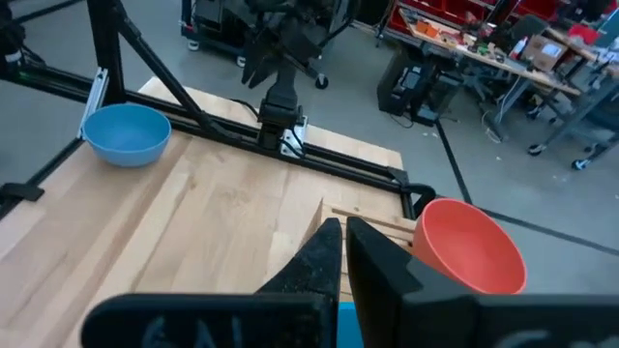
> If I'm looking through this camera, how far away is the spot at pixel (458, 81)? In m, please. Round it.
2.71
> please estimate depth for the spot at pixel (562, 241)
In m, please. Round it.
2.25
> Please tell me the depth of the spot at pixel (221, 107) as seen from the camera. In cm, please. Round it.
81
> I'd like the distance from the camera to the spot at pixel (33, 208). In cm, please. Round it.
51
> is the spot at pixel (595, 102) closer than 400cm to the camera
yes
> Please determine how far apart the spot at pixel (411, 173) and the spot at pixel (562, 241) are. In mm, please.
1191
